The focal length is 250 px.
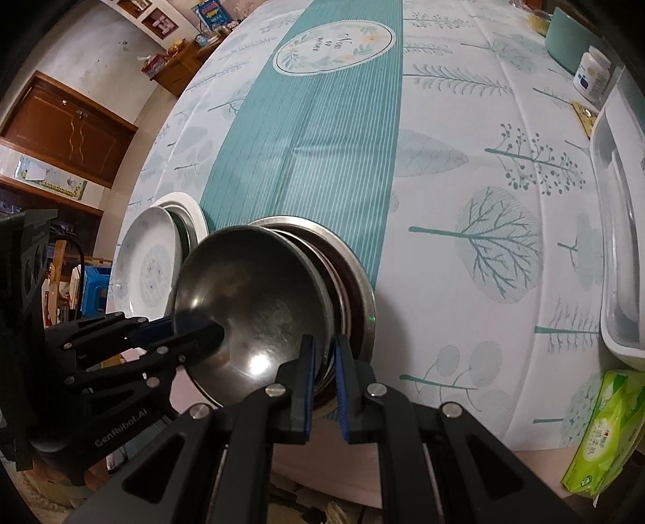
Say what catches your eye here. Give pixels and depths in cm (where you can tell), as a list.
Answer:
- white plastic bin (621,323)
- floral plate (149,270): 27.6 cm
- steel bowl (258,298): 15.2 cm
- green tissue pack (605,427)

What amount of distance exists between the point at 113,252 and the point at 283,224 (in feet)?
8.78

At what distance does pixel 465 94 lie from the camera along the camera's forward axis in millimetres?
186

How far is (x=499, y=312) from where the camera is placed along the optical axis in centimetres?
15.9

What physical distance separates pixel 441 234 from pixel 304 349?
146mm

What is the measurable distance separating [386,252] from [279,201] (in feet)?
0.39

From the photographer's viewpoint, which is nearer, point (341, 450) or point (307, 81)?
point (341, 450)

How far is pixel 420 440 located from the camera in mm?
53

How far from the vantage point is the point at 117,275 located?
0.28 metres

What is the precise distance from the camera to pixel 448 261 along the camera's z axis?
7.03 inches

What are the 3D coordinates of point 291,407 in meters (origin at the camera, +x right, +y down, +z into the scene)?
(-0.011, 0.044, 0.075)

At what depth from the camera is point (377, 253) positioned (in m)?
0.20

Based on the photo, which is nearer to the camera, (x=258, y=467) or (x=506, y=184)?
(x=258, y=467)

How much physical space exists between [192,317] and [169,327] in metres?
0.02

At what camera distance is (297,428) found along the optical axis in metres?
0.07

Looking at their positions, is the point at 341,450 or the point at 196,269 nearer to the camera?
the point at 196,269

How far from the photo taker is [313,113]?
0.24 metres

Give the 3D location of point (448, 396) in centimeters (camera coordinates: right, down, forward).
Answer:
(10.0, 9.5, 16.3)
